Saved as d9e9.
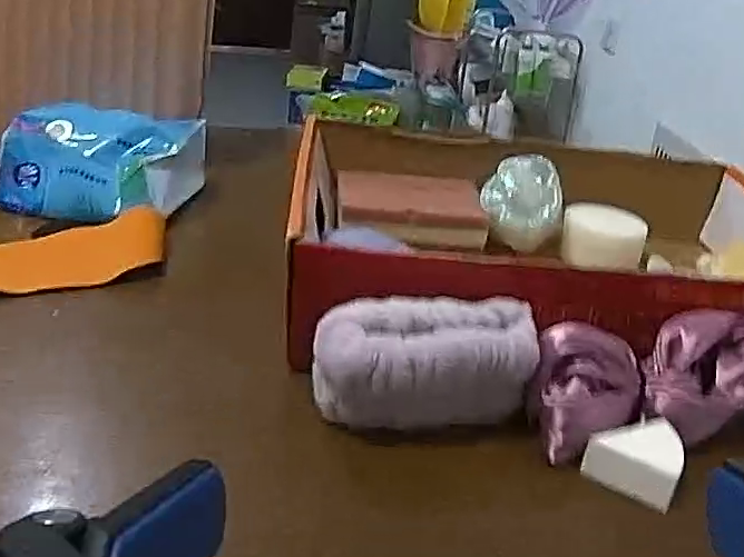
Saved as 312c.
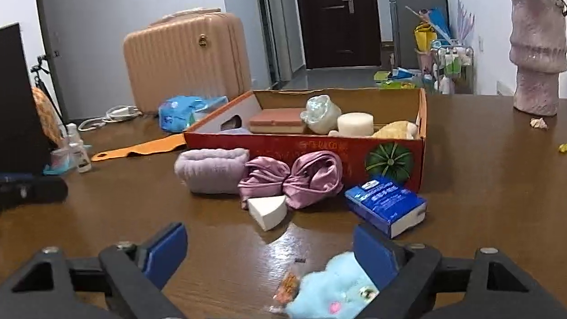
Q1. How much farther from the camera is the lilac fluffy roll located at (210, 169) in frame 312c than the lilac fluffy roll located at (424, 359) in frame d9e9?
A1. 6.7 centimeters.

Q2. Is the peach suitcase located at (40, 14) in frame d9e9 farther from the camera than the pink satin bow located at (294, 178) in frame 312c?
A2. Yes.

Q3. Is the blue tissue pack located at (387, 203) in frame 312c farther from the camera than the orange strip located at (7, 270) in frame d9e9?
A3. No.

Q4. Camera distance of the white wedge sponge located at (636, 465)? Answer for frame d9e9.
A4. Approx. 34.7 centimeters.

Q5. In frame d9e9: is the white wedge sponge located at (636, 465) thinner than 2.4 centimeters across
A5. No.

